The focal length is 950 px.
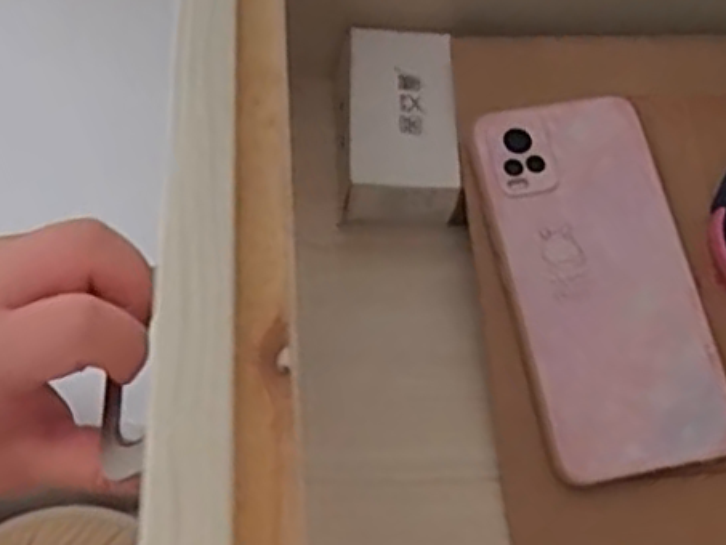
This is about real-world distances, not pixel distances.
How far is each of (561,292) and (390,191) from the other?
0.285 feet

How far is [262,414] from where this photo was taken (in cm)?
23.2

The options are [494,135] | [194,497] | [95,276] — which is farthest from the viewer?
[494,135]

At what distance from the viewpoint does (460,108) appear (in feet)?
1.382

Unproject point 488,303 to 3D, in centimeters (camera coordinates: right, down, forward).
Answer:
(5.0, 1.3, 38.2)

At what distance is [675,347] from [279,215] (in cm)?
18.4

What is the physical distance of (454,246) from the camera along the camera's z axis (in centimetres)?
43.2

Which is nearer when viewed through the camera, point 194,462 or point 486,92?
point 194,462

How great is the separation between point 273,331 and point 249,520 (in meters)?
0.051

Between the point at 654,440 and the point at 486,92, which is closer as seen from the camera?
the point at 654,440

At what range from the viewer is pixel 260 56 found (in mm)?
299

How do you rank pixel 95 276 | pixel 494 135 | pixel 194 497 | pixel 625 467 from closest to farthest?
pixel 194 497 → pixel 95 276 → pixel 625 467 → pixel 494 135

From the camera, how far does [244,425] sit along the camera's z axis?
22.8 centimetres

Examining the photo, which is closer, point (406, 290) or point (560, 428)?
point (560, 428)

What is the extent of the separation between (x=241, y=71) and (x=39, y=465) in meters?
0.143

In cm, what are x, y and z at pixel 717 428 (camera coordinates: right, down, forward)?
(13.4, 5.9, 36.0)

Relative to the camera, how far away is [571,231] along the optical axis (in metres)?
0.385

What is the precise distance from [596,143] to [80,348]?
229 millimetres

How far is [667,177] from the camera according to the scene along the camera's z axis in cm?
39.8

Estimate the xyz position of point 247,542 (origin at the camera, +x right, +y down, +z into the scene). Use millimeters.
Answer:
(-26, 60, 212)

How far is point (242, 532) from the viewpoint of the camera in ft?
0.699

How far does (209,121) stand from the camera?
0.270 meters

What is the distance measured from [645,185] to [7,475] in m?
0.266
